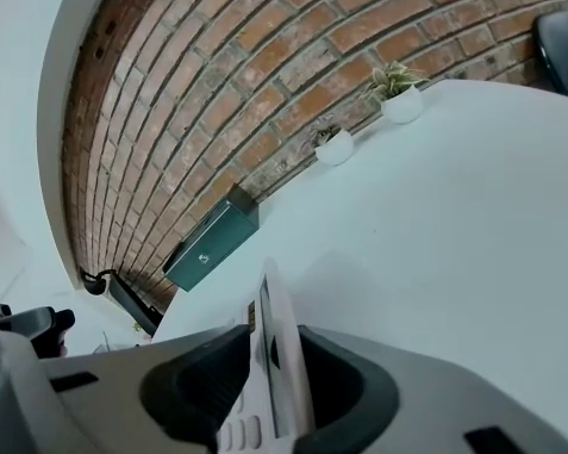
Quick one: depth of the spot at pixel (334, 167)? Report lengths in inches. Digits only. 11.8
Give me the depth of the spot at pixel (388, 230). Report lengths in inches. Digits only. 5.5
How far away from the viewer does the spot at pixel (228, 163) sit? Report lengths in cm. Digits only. 42.7
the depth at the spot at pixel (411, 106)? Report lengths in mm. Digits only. 196
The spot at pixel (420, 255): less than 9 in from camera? Yes.
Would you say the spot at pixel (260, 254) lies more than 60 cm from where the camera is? No.
